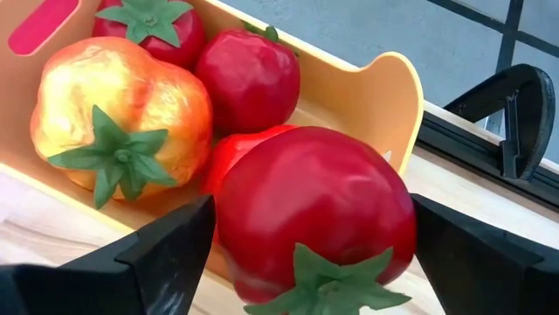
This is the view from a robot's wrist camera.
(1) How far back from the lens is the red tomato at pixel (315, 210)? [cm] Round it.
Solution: 8cm
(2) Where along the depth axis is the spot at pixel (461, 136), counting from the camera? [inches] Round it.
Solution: 9in
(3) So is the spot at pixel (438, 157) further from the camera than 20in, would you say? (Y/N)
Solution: N
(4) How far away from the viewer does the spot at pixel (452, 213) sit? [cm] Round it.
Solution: 9cm
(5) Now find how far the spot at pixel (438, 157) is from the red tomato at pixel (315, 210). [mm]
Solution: 190mm
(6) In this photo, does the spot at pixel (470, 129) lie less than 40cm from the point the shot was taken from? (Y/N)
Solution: Y
